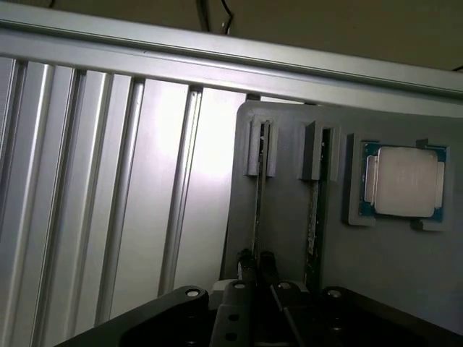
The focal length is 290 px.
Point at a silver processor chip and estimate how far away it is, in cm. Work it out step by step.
Pixel: (405, 181)
Edge pixels: (405, 216), (411, 147)
Size in pixels = √((411 − 405)² + (216 − 147)²) = 69 px
Physical size ≈ 4.2 cm
Distance = focal length × physical size ÷ size in pixels = 290 × 4.2 ÷ 69 = 17.7 cm
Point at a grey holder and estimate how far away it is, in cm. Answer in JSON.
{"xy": [289, 238], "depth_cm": 18.3}
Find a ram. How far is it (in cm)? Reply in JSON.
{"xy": [257, 210], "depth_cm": 17.5}
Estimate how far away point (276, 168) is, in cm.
18.4
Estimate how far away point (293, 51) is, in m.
0.192
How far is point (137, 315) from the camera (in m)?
0.085
